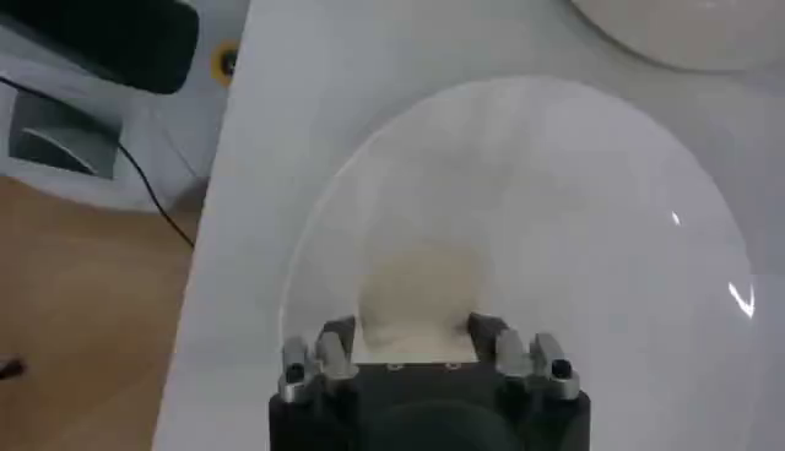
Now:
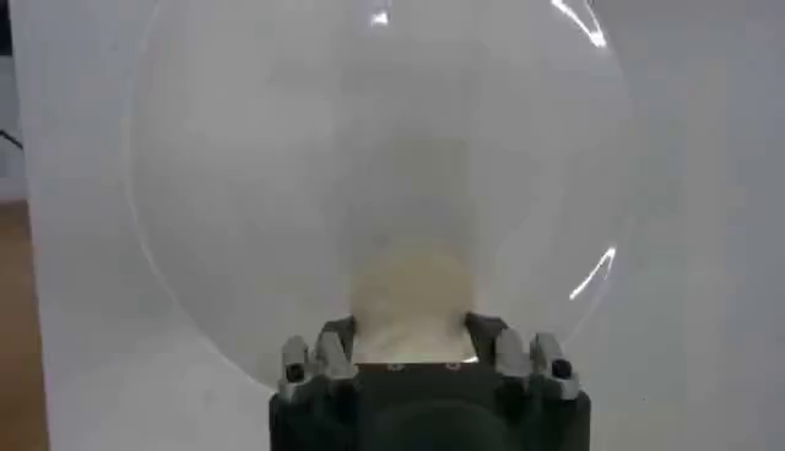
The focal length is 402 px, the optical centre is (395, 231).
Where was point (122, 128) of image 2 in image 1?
[280, 248]
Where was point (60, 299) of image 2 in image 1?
[184, 394]
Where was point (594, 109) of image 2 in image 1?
[719, 313]
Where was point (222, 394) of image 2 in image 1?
out of view
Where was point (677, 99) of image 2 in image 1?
out of view
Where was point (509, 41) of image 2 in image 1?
[646, 231]
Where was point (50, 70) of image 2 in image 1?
[238, 188]
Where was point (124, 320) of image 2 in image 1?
[232, 427]
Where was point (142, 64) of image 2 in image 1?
[321, 206]
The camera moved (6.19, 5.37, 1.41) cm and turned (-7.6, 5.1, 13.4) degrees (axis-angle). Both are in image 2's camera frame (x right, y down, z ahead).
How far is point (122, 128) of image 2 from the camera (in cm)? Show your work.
Match in image 1: (280, 248)
Lens distortion: small
With the camera's turn undone = (280, 248) rotated by (7.6, -5.1, -13.4) degrees = (242, 226)
Shift in x = 242 - 122 = 120 px
Pixels from centre = 242 - 395 = -153 px
Depth = (focal length * move right - pixels from centre * move ahead) / shift = (402 * 6.19 - (-153) * 1.41) / 120 = (2488.38 - (-215.73)) / 120 = 2704.11 / 120 = 22.5 cm
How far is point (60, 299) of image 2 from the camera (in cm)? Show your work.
Match in image 1: (184, 394)
Lens distortion: small
With the camera's turn undone = (184, 394) rotated by (7.6, -5.1, -13.4) degrees = (187, 389)
Shift in x = 187 - 60 = 127 px
Pixels from centre = 187 - 395 = -208 px
Depth = (focal length * move right - pixels from centre * move ahead) / shift = (402 * 6.19 - (-208) * 1.41) / 127 = (2488.38 - (-293.28)) / 127 = 2781.66 / 127 = 21.9 cm
